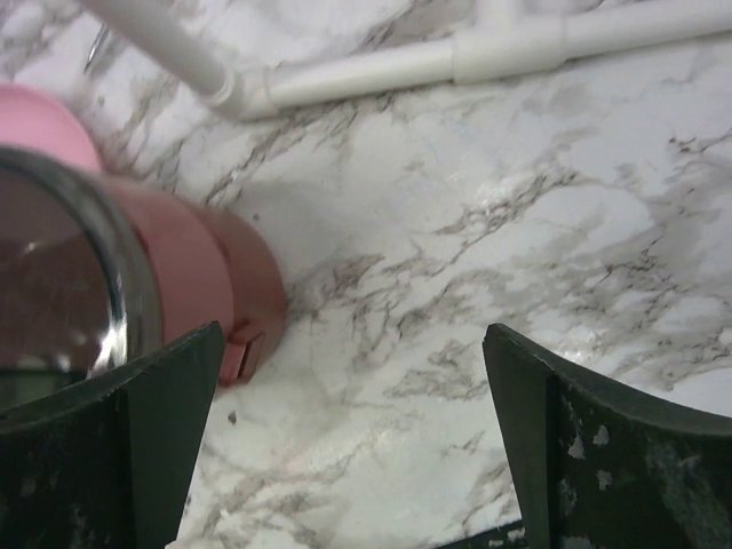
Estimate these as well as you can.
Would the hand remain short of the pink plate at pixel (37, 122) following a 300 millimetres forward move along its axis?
Nope
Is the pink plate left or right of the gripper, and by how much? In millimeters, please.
Left 266 millimetres
